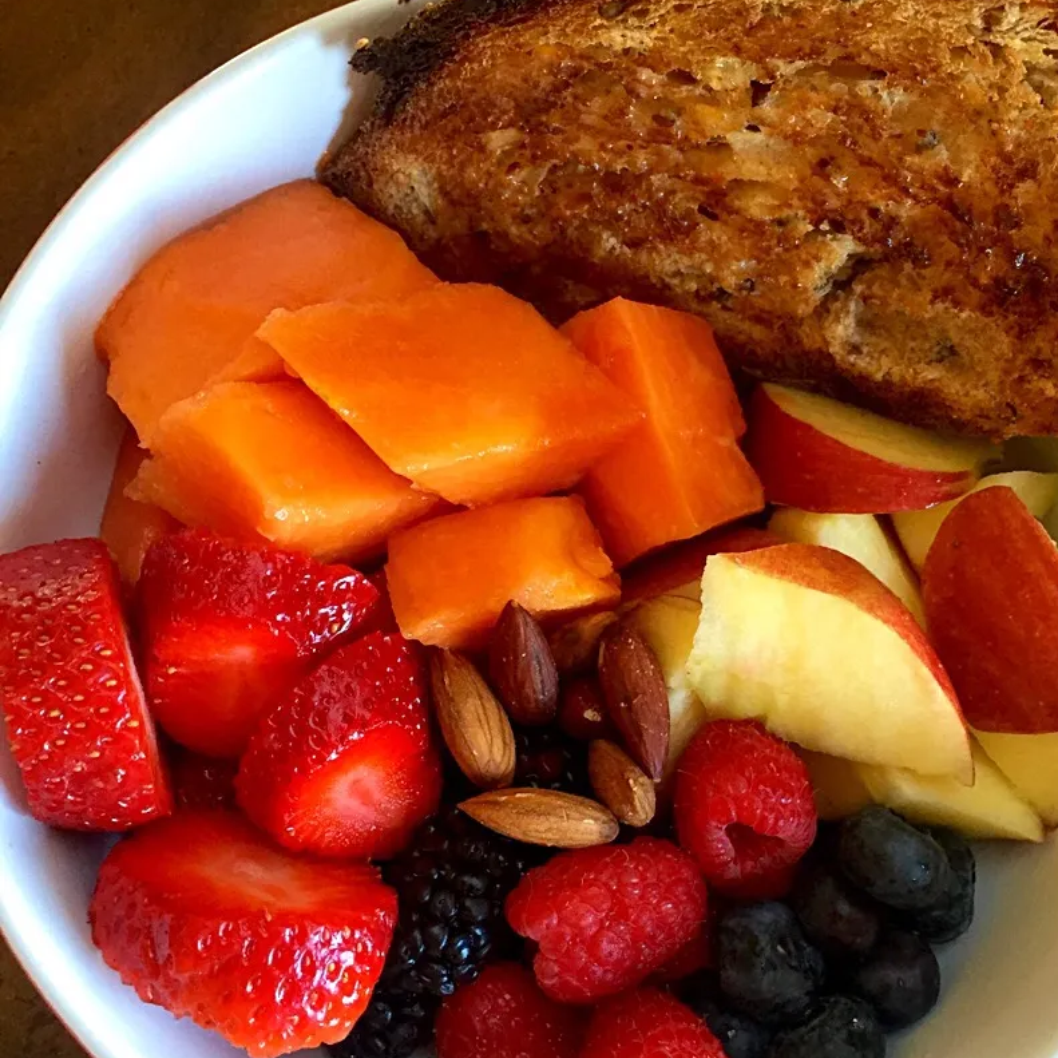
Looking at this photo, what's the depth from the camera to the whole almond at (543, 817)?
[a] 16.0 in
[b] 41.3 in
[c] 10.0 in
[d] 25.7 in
c
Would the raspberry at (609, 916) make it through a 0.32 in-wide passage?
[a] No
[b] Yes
a
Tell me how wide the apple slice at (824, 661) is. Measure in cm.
2.5 cm
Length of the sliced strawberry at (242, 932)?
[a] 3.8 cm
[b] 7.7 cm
a
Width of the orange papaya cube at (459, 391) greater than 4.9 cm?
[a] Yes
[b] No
b
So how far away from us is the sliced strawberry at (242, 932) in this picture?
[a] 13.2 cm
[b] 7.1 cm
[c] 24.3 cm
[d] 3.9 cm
c
